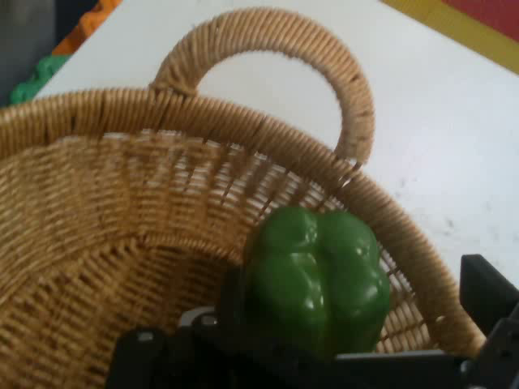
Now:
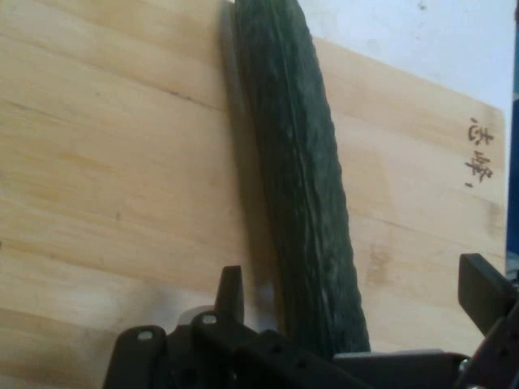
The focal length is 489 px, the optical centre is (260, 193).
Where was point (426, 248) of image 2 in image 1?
out of view
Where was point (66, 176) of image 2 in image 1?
out of view
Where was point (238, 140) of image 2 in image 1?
out of view
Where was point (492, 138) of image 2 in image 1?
out of view
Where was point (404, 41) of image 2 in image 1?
out of view
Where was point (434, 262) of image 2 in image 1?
out of view
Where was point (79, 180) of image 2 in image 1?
out of view
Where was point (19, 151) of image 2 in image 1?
out of view
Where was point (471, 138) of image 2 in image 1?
out of view
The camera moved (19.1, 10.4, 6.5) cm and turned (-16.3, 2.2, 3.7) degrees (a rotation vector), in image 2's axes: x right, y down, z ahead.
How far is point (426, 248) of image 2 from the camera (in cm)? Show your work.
Same point in image 1: out of view, so can't triangulate
Estimated depth ~ 27.5 cm
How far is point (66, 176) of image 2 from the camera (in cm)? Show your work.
Same point in image 1: out of view, so can't triangulate
Estimated depth ~ 21.9 cm
